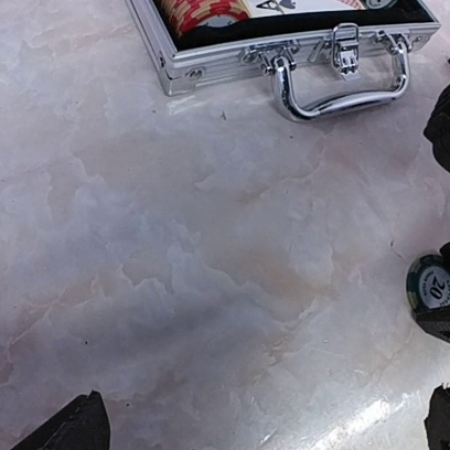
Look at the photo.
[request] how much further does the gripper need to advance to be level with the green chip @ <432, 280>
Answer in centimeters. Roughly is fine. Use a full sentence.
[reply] Moving straight along its axis, the tool tip reaches the level of the green chip @ <432, 280> after 10 centimeters.
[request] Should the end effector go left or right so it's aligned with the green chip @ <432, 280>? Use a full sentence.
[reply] To bring the tool in line with the green chip @ <432, 280>, nudge it right.
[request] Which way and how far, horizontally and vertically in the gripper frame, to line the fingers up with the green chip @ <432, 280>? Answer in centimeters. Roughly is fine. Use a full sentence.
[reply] Aligning the claw with the green chip @ <432, 280> in the end effector's frame takes 9 centimeters right and 3 centimeters down.
